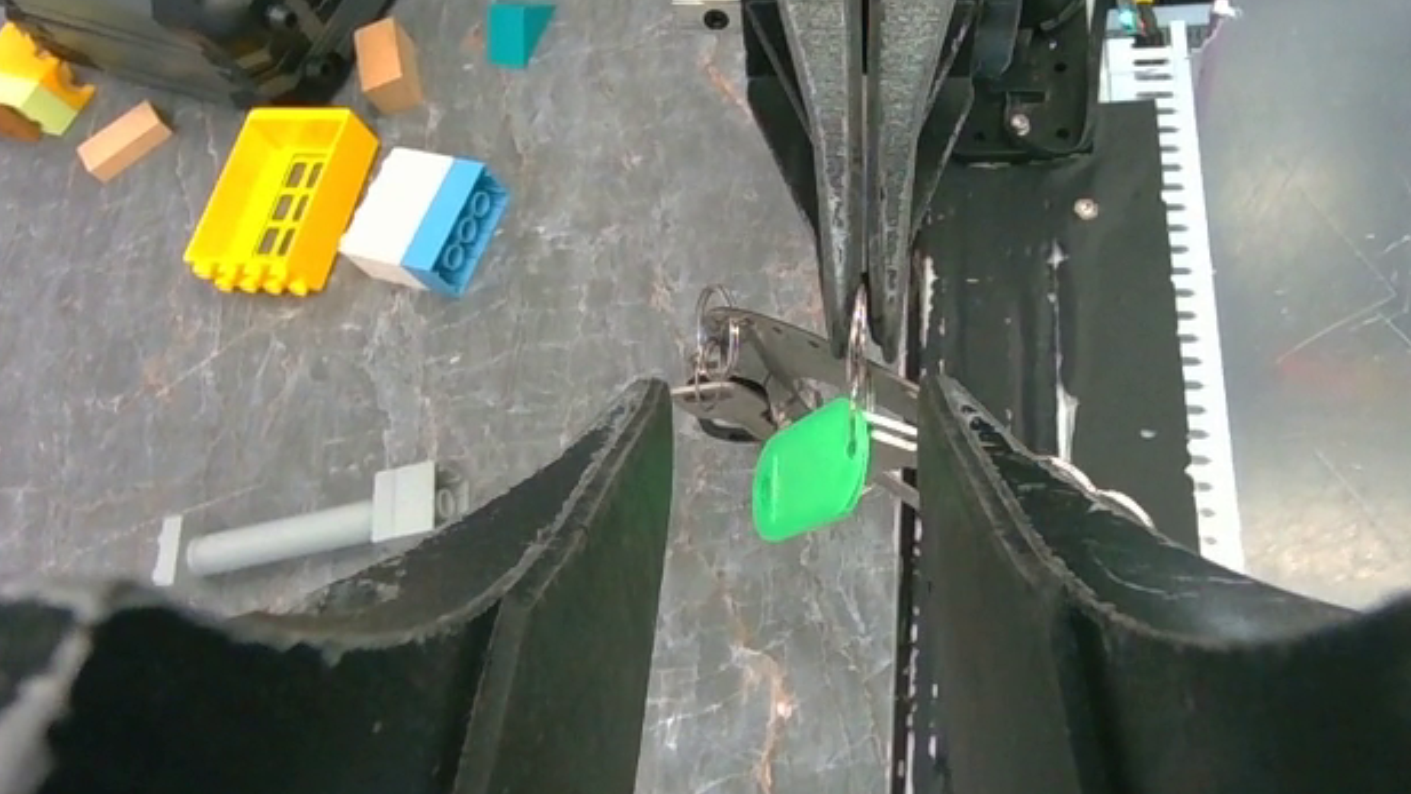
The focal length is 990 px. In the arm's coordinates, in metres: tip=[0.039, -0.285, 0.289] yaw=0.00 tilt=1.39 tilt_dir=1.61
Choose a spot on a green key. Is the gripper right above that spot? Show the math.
Green key: pixel (812, 470)
Where the gripper would land: (832, 471)
Gap right in the picture ≈ -0.004 m
Gap up in the picture ≈ 0.001 m
Picture right, in the arm's axes = (cos(yaw), sin(yaw)) = (cos(0.00), sin(0.00)) = (1.000, 0.000)
Picture up, in the arm's axes = (-sin(yaw), cos(yaw)) = (0.000, 1.000)
Move = gap right · picture right + gap up · picture up = -0.004 · (1.000, 0.000) + 0.001 · (0.000, 1.000) = (-0.004, 0.001) m
Goal = tip + move = (0.039, -0.285) + (-0.004, 0.001) = (0.035, -0.284) m
Length of the move = √((-0.004)² + 0.001²) = 0.004 m
Lined up (within 0.02 m)? 0.004 < 0.02, so yes
